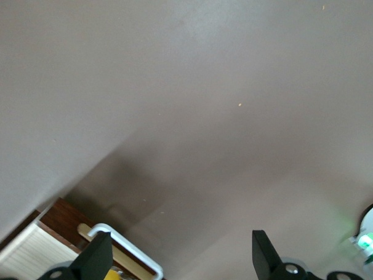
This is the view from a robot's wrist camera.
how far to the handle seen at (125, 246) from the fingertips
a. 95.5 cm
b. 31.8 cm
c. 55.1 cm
b. 31.8 cm
